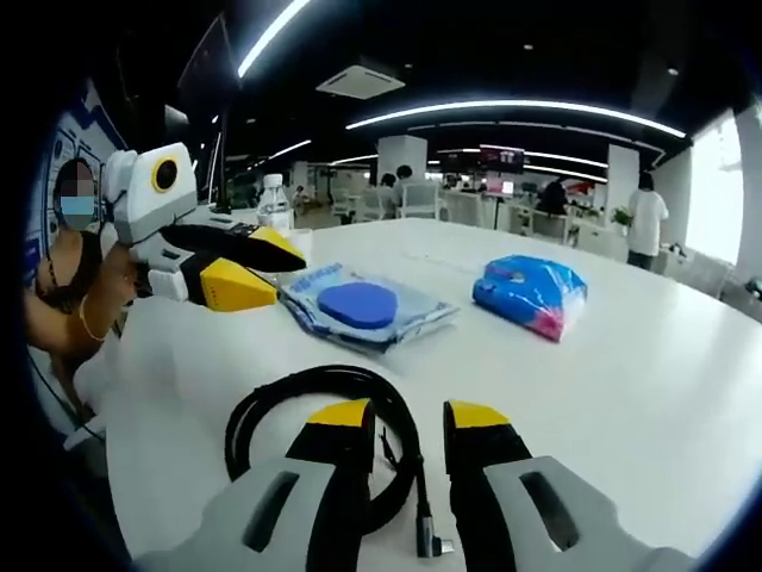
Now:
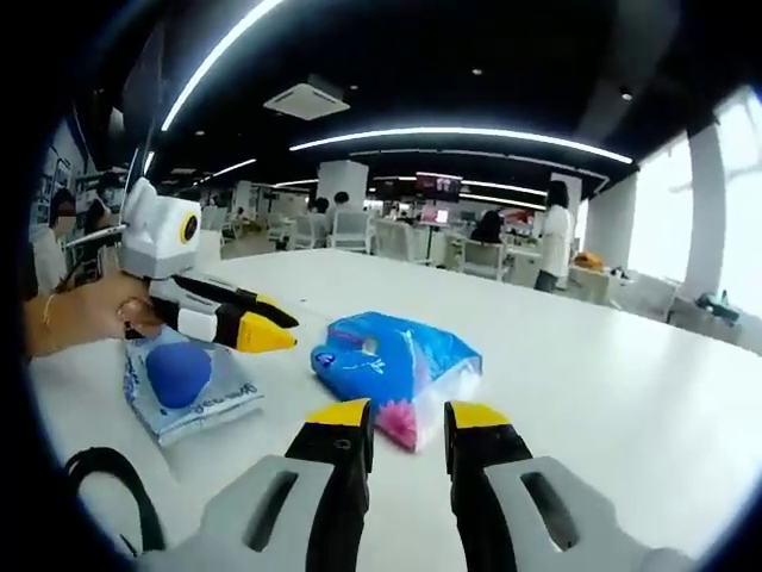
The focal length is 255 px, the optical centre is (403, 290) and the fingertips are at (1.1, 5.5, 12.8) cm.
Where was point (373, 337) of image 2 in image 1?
[520, 272]
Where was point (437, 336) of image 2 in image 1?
[563, 270]
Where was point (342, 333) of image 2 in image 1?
[497, 269]
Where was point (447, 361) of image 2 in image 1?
[570, 287]
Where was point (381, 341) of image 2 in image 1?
[527, 274]
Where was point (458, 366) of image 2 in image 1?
[574, 291]
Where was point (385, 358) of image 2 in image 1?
[532, 285]
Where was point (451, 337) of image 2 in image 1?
[570, 272]
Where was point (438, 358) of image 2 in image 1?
[566, 284]
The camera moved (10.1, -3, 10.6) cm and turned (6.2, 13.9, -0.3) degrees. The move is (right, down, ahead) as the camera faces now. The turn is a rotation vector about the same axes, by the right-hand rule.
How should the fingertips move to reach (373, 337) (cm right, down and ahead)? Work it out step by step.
Same point in image 1: (520, 272)
Lens distortion: too large to triangulate
Depth by eye ≈ 22.3 cm
Right of the camera ≈ -2.7 cm
Down from the camera ≈ 4.3 cm
Offset = (right, down, depth) − fingertips = (-2.7, 4.3, 22.3) − (1.1, 5.5, 12.8) = (-3.8, -1.2, 9.5) cm
Between the fingers? no
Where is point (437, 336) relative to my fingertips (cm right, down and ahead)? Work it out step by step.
Same point in image 1: (563, 270)
Lens distortion: too large to triangulate
Depth by eye ≈ 20.5 cm
Right of the camera = (x − centre x) × depth / focal length = (437 − 403) × 20.5 / 255 = 2.7 cm
Down from the camera = (y − centre y) × depth / focal length = (336 − 290) × 20.5 / 255 = 3.7 cm
Offset = (right, down, depth) − fingertips = (2.7, 3.7, 20.5) − (1.1, 5.5, 12.8) = (1.6, -1.8, 7.7) cm
Between the fingers? no
